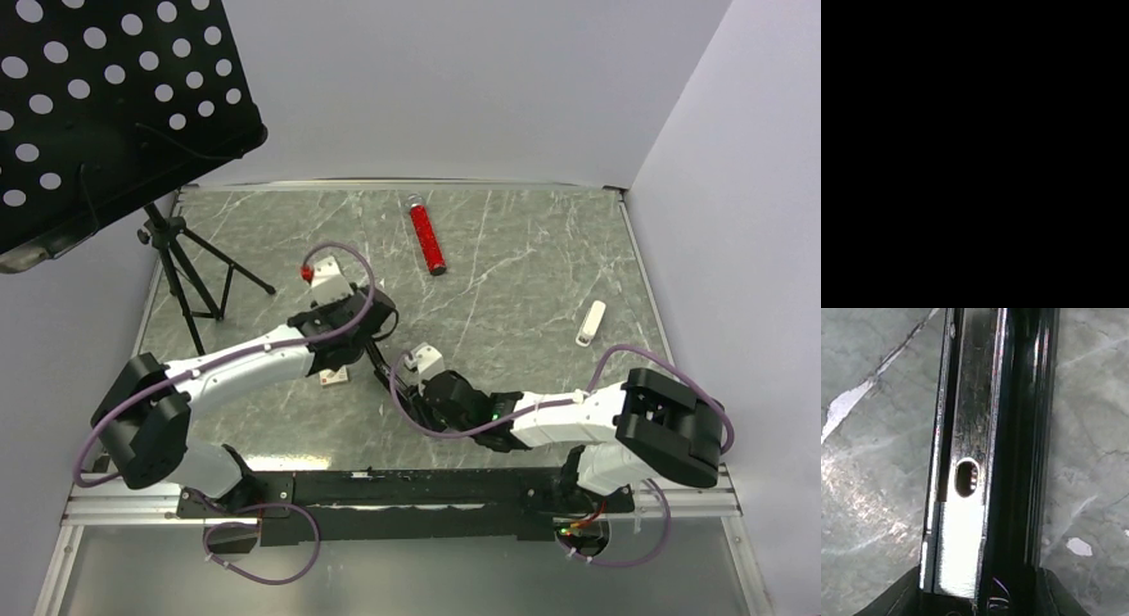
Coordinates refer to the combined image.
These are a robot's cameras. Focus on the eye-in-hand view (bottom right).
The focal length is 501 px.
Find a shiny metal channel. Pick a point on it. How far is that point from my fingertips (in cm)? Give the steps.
Where the fingertips would meet: pixel (980, 581), depth: about 14.9 cm
Shiny metal channel: pixel (967, 422), depth: about 13.6 cm
Forward = object depth - fingertip depth = 13.6 - 14.9 = -1.3 cm
Right of the fingertips: about -0.3 cm
Down from the fingertips: about -4.5 cm
Straight-line distance = sqrt(forward^2 + right^2 + down^2) = sqrt((-1.3)^2 + (-0.3)^2 + (-4.5)^2) = 4.7 cm
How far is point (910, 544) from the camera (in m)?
0.16
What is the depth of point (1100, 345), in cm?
15.3
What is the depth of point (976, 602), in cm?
13.3
